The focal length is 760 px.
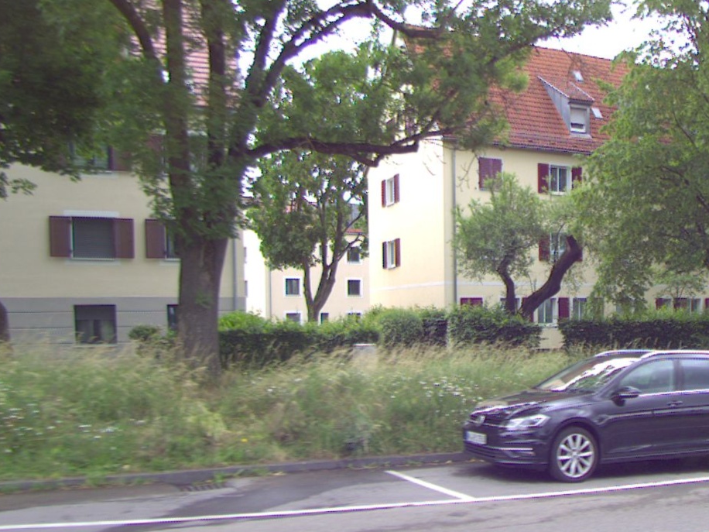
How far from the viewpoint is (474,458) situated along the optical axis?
31.5 ft

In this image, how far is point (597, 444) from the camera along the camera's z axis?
834cm

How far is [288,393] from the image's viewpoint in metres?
11.0

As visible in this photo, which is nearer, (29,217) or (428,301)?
(29,217)

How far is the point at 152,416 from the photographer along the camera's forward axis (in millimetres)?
11029

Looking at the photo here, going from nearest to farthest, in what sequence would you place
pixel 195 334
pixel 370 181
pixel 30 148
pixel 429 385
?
pixel 429 385, pixel 195 334, pixel 30 148, pixel 370 181

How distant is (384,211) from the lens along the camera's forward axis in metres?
38.3

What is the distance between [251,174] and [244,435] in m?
6.19

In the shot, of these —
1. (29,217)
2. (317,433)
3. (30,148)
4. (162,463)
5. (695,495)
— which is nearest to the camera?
(695,495)

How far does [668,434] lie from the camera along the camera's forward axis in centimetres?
859

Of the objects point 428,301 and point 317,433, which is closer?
point 317,433

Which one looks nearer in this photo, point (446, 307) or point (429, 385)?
point (429, 385)

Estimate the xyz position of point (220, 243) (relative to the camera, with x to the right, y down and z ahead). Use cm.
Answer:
(-262, -39, 1605)

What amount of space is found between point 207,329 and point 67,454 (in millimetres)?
6964

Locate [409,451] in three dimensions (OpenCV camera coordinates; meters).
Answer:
(0.71, 2.29, 9.68)

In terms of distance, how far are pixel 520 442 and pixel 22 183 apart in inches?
700

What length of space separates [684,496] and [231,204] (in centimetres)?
1047

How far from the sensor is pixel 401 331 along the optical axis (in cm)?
2760

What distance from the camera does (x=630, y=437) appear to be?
8.48 meters

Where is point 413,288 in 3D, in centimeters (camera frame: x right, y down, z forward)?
(274, 99, 3469)

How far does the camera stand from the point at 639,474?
8278mm

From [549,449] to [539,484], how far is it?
1.47ft

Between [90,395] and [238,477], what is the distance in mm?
3728
